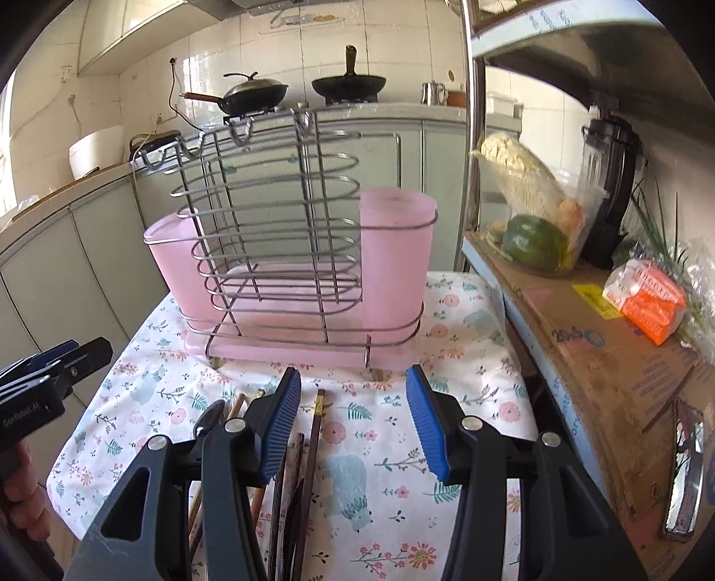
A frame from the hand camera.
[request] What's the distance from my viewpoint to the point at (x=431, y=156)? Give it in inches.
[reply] 31.9 inches
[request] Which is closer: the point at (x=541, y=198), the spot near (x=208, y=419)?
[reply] The spot near (x=208, y=419)
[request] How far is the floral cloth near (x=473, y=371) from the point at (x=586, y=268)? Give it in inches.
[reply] 13.4 inches
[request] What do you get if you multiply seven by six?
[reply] Seven multiplied by six is forty-two.
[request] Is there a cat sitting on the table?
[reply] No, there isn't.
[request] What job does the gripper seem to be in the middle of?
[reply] Sorting utensils into a rack, it seems.
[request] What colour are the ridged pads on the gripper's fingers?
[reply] Blue.
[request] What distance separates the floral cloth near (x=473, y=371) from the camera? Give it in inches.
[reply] 10.1 inches
